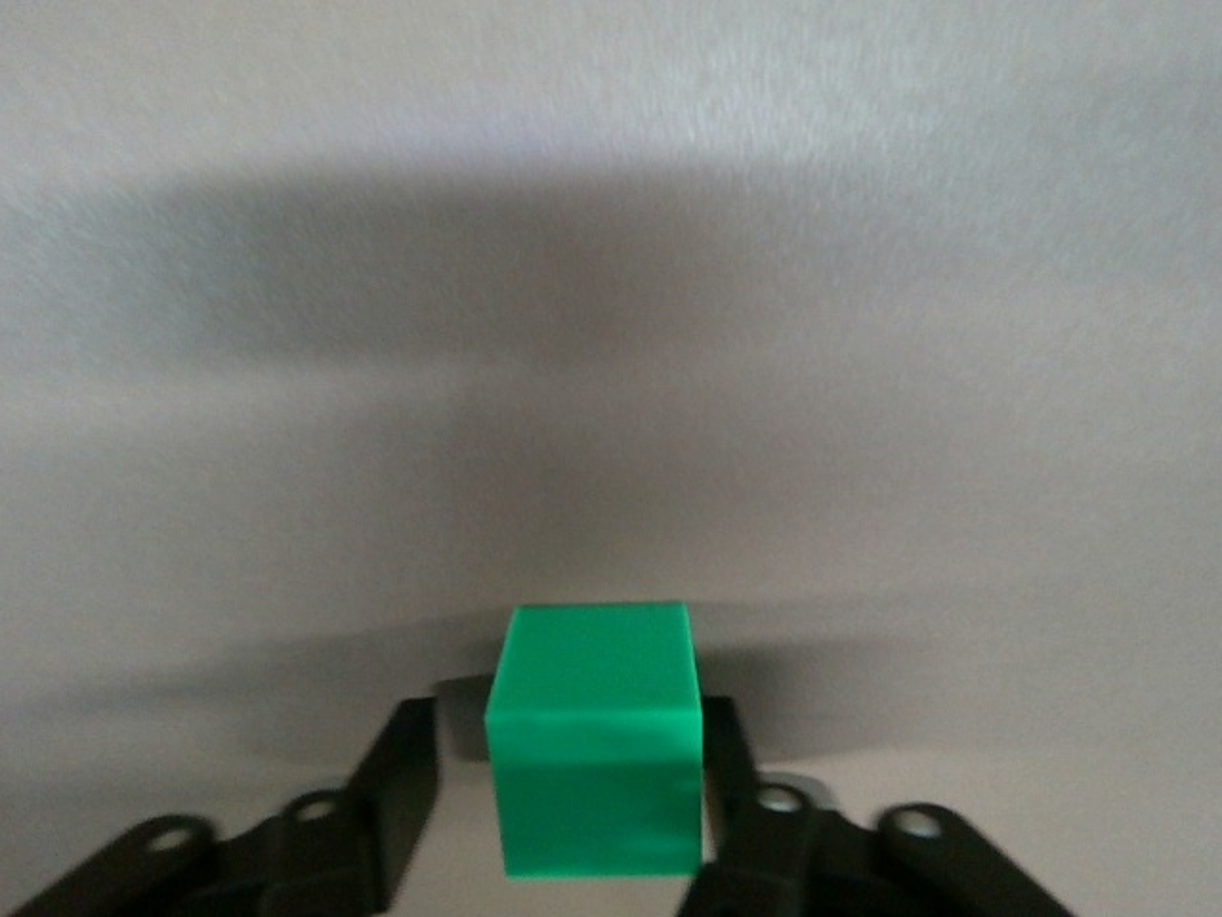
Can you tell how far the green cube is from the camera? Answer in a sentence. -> That's 116 mm.
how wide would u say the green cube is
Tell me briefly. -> The green cube: about 34 mm.
